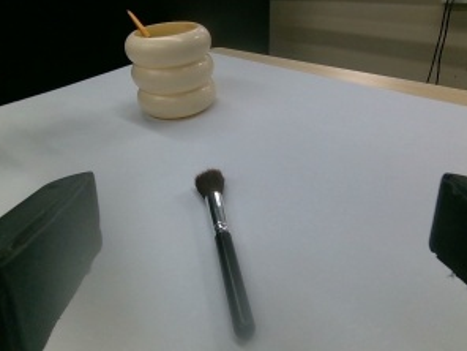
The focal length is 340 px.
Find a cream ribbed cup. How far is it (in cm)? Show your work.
Position in the image: (171, 68)
Endpoints: (132, 73), (212, 66)
Apparent span = sqrt((212 - 132)^2 + (73 - 66)^2) = 80 px
Real span ≈ 9.6 cm
Depth = focal length * real span / apparent span = 340 * 9.6 / 80 = 40.8 cm
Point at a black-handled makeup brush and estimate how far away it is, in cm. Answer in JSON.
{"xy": [209, 181], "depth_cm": 28.6}
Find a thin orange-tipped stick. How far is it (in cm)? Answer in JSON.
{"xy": [136, 22], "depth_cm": 41.7}
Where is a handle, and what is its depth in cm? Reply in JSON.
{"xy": [237, 296], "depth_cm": 19.6}
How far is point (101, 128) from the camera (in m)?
0.423
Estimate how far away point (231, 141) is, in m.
0.366
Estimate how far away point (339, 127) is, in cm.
37.0
